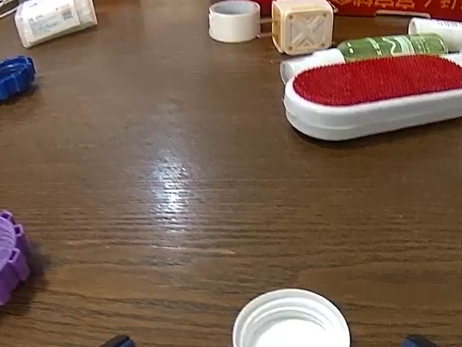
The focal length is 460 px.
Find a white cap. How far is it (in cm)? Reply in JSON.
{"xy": [290, 338], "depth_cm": 16.5}
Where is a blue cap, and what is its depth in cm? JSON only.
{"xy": [8, 78], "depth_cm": 30.7}
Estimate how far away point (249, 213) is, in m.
0.223
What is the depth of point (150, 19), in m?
0.425
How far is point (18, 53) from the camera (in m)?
0.397
